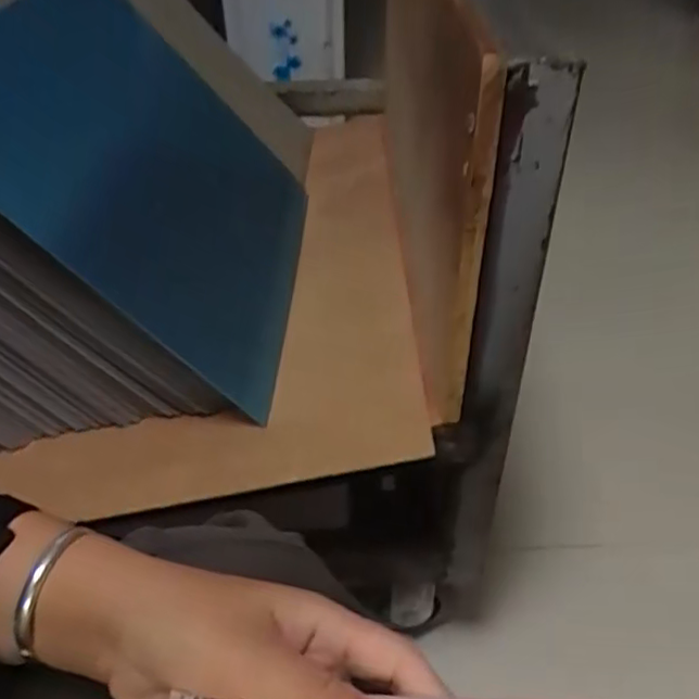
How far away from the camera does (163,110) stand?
748 mm

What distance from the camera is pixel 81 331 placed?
50.6cm

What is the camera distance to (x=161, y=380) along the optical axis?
53.4cm

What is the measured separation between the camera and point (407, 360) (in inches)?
21.42

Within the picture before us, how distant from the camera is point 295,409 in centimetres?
54.0

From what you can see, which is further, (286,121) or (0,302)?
(286,121)

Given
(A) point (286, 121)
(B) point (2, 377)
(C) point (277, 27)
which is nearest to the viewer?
(B) point (2, 377)

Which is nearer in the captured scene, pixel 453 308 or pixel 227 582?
pixel 227 582

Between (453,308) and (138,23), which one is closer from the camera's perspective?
(453,308)

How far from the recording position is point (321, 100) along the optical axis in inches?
32.20

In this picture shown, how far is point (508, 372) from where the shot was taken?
1.564 feet

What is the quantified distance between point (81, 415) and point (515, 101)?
0.424 meters

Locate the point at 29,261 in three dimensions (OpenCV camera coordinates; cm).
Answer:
(-21.4, -5.9, 45.8)

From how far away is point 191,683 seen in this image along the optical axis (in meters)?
0.251

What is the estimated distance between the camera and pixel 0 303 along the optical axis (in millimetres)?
493

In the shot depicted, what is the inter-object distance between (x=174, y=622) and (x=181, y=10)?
76.5 centimetres

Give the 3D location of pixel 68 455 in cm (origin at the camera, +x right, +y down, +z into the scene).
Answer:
(-23.9, 9.0, 58.1)

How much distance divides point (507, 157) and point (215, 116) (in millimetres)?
457

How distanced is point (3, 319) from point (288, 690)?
37.9 cm

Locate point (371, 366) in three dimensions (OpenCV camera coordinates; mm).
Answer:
(18, 14, 565)

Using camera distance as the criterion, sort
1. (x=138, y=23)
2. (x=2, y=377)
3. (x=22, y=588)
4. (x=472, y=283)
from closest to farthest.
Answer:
(x=22, y=588)
(x=472, y=283)
(x=2, y=377)
(x=138, y=23)

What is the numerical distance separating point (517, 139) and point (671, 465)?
2.942 ft

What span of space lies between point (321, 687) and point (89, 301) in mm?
330
